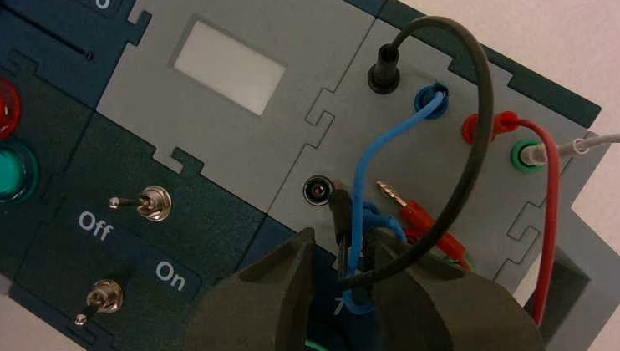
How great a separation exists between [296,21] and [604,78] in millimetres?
201

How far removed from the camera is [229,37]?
0.165 metres

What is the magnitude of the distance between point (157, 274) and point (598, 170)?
0.877 ft

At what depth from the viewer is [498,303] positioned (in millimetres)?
73

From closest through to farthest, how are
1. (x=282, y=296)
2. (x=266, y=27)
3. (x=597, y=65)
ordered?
1. (x=282, y=296)
2. (x=266, y=27)
3. (x=597, y=65)

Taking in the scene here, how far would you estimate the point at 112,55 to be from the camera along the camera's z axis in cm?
17.4

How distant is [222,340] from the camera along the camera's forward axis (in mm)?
69

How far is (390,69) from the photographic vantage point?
132 millimetres

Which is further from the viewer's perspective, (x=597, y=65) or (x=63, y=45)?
(x=597, y=65)

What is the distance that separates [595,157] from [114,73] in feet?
0.722

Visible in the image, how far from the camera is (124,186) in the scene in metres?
0.176

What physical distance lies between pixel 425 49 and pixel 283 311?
0.126m

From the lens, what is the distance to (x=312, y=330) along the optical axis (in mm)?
158

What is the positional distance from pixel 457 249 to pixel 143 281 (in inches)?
5.81

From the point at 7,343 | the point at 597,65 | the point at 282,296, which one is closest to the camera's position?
the point at 282,296

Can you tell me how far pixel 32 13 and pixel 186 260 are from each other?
5.70 inches

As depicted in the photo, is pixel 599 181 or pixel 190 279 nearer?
pixel 190 279

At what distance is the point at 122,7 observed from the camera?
172 mm

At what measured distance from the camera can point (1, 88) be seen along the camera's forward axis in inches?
7.13

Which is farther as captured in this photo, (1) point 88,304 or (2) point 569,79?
(2) point 569,79

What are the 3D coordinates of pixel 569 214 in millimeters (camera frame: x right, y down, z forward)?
(109, 16, 145)

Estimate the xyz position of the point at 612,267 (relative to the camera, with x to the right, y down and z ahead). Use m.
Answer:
(0.126, 0.038, 0.143)

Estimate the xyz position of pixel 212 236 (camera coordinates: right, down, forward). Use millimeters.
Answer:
(-46, 29, 169)
